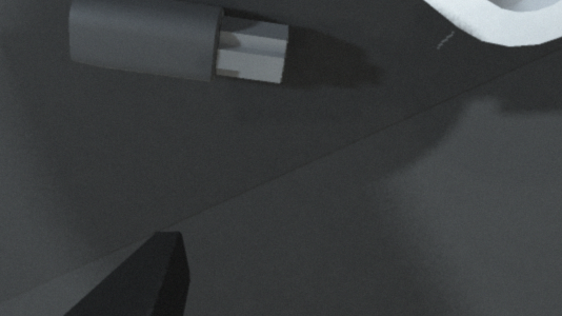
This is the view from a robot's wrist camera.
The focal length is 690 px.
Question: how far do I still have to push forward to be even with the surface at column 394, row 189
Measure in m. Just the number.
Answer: 0.057

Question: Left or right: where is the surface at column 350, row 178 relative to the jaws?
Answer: left

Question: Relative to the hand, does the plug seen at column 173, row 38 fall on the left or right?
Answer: left

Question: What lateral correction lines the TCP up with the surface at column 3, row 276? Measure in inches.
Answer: left 4.5

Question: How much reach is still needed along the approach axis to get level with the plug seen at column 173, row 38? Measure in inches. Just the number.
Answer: 1.6

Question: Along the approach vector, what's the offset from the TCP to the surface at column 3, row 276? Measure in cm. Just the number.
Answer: 5.5

